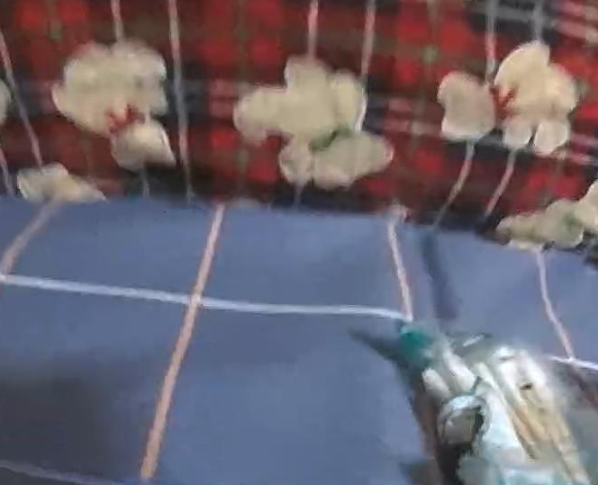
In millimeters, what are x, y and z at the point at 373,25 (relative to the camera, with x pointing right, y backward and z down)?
(38, -240, -101)

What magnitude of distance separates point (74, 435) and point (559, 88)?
272mm

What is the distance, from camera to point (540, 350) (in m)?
0.24

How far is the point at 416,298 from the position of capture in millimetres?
249

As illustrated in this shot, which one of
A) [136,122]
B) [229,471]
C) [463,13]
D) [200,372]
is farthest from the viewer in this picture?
[136,122]

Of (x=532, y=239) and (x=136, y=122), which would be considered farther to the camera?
(x=532, y=239)

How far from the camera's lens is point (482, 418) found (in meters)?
0.16

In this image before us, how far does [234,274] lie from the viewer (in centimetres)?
24.4

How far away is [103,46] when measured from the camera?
0.24 metres

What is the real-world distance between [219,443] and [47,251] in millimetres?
138

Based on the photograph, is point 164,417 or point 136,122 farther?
point 136,122

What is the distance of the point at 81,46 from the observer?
0.24m

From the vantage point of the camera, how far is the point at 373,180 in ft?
0.95

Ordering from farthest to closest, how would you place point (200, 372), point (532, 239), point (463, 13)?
point (532, 239), point (463, 13), point (200, 372)

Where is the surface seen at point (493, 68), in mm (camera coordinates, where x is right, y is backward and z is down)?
(97, -251, -89)

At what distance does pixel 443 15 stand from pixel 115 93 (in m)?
0.16

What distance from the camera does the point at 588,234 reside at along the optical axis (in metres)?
0.31

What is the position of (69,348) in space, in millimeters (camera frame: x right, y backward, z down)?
(-84, -188, 37)

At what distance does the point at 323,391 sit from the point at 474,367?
0.05 m

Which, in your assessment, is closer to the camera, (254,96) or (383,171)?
(254,96)

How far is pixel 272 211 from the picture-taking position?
29.2 centimetres

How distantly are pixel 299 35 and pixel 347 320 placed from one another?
0.424 ft

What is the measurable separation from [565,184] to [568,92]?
0.06 meters
